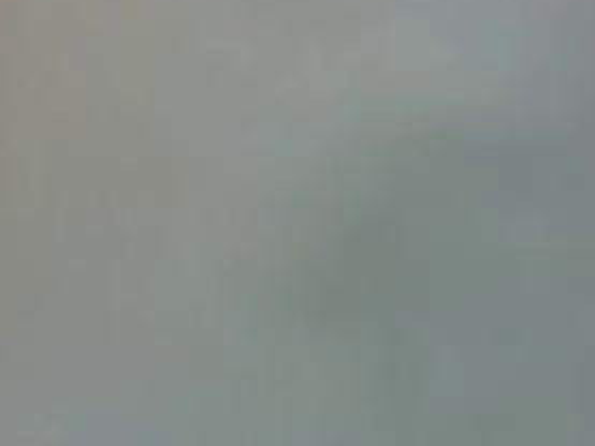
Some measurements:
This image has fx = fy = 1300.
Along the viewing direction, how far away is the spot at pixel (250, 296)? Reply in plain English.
The camera is separated from the spot at pixel (250, 296) by 23.0 cm.
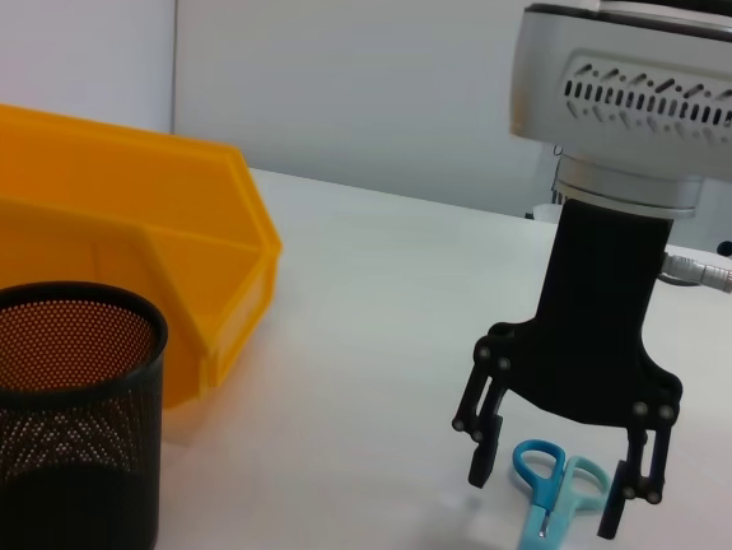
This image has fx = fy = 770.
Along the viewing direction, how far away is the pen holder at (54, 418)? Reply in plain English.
The camera is separated from the pen holder at (54, 418) by 26.6 cm.
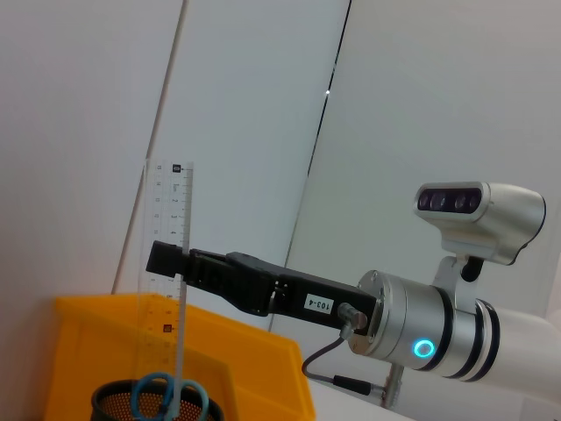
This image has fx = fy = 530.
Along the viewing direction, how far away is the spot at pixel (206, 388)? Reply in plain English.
The camera is separated from the spot at pixel (206, 388) by 40.8 cm.
